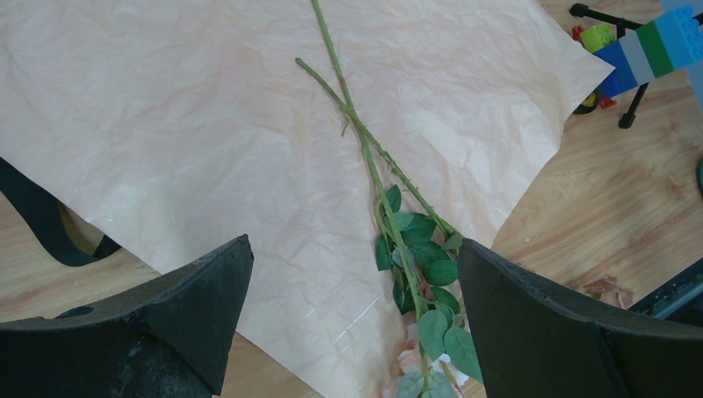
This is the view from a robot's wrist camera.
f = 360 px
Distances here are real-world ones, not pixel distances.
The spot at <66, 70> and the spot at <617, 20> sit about 651 mm from each other.
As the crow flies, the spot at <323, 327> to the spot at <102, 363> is 269 mm.
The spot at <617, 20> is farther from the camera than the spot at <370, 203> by 148 mm.
